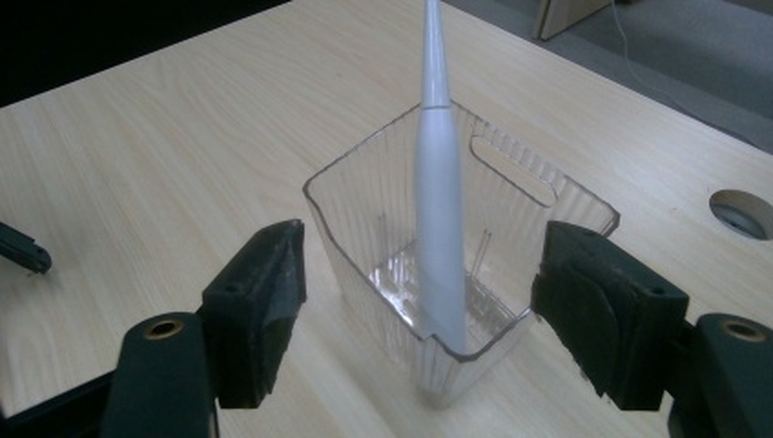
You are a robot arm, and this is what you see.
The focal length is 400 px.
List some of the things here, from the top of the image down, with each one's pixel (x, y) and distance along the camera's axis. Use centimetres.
white electric toothbrush: [438, 177], 19.2 cm
clear plastic container: [361, 203], 22.2 cm

